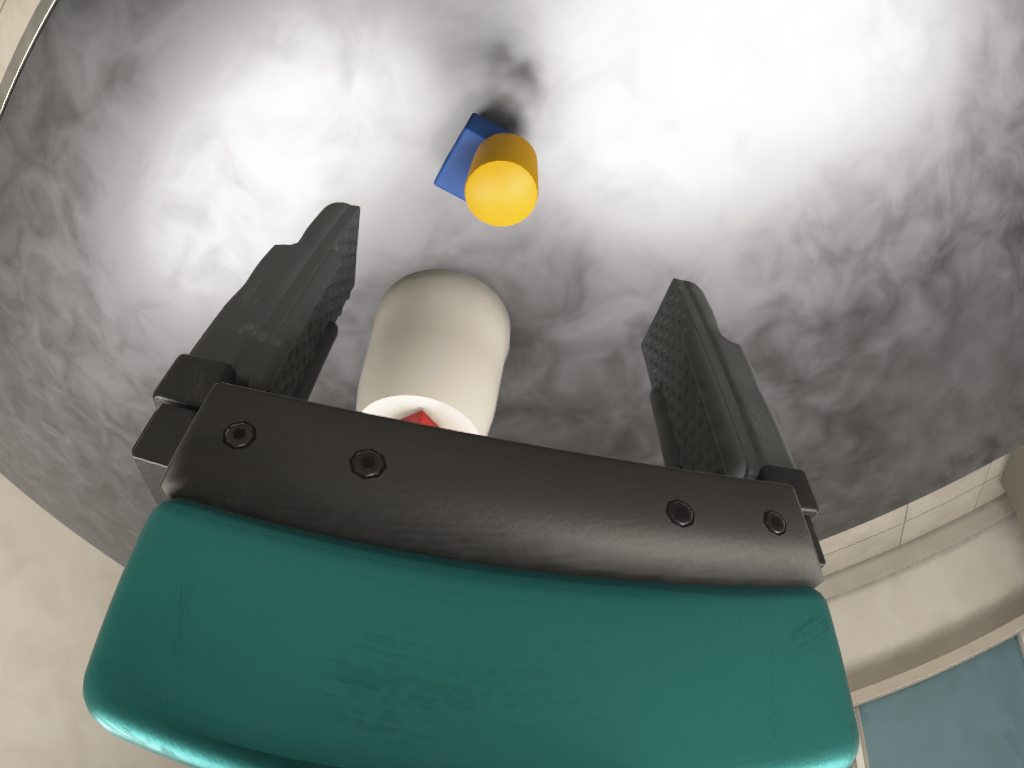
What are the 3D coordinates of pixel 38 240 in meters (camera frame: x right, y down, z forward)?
(-0.500, -0.152, 0.351)

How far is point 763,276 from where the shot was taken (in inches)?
14.87

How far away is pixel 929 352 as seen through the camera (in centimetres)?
41.7

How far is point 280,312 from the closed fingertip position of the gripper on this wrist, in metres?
0.07

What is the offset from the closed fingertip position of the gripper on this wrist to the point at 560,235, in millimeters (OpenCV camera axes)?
(36, -79, 215)

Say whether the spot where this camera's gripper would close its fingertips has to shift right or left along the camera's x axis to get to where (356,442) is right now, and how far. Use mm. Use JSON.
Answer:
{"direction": "left", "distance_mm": 20}

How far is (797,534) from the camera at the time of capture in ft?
0.23

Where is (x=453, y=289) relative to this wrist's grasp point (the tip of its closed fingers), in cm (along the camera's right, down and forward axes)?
(-4.4, -3.9, 22.2)

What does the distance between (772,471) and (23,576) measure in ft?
13.82

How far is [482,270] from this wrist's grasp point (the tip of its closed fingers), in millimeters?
246

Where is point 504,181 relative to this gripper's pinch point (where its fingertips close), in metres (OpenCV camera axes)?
(-0.004, -0.066, 0.083)

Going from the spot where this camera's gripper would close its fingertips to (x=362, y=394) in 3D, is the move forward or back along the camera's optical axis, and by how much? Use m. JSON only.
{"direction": "forward", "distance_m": 0.175}

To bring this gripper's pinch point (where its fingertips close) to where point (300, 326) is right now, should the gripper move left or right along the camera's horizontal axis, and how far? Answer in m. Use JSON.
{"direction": "left", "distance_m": 0.042}

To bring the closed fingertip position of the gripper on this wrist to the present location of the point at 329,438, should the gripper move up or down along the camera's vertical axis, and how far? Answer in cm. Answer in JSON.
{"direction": "down", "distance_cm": 3.9}

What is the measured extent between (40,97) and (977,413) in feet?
3.65

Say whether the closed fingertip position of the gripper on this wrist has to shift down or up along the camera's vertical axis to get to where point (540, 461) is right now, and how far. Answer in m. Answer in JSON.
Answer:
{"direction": "down", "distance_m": 0.043}

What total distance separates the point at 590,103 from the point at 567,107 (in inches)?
0.61

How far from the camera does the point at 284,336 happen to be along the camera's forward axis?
90 mm

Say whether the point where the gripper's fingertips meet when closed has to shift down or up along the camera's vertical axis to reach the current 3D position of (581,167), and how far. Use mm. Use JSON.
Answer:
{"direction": "up", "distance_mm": 119}

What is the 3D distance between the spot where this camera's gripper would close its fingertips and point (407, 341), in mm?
194
